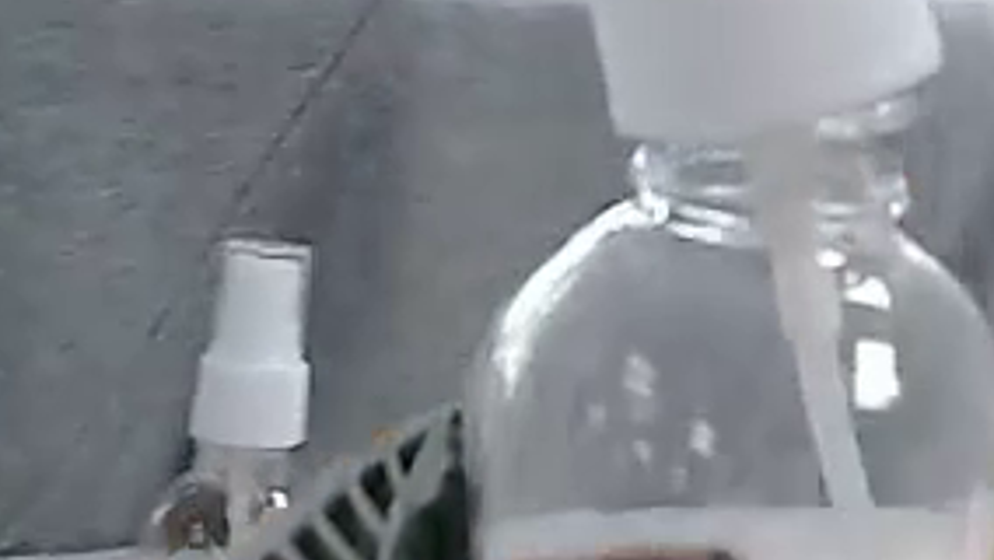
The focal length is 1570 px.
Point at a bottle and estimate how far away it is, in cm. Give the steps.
Position in the image: (250, 397)
Opposite edges: (190, 434), (291, 463)
Span in pixels = sqrt((291 - 190)**2 + (463 - 434)**2) = 105 px
Physical span ~ 2.1 cm
Depth = focal length * physical span / span in pixels = 1570 * 2.1 / 105 = 31.4 cm
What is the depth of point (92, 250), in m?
0.452
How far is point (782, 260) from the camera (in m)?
0.108
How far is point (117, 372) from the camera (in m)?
0.466
